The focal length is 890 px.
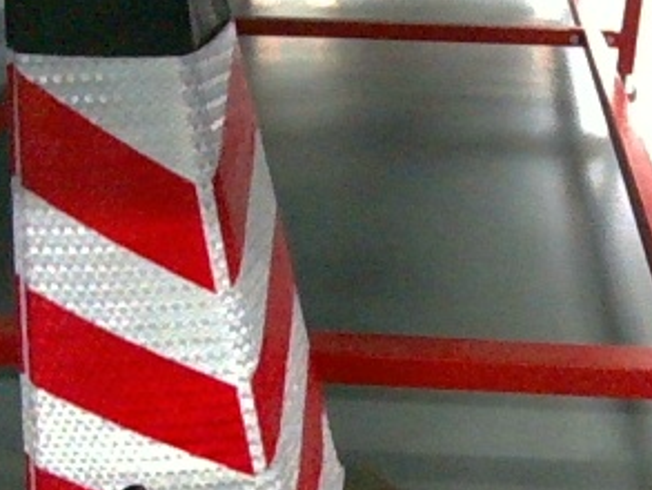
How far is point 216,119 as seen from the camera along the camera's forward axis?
0.53 m

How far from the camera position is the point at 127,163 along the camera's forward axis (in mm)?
521

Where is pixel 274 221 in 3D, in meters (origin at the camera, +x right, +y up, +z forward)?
(-0.033, 0.015, 0.619)

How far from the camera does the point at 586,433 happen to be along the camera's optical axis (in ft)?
3.56

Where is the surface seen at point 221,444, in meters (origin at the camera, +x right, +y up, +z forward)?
(-0.065, -0.126, 0.568)

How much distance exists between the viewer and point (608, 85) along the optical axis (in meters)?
2.00

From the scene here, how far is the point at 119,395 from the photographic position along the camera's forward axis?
572 mm

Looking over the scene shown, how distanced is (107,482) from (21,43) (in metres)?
0.28

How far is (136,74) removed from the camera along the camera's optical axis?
0.50 m

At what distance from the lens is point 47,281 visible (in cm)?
55.1

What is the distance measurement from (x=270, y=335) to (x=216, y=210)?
113 mm

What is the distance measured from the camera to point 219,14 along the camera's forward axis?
0.55 metres

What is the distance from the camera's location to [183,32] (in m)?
0.50

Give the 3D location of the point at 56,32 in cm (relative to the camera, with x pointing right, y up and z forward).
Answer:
(-14.0, 11.1, 50.3)
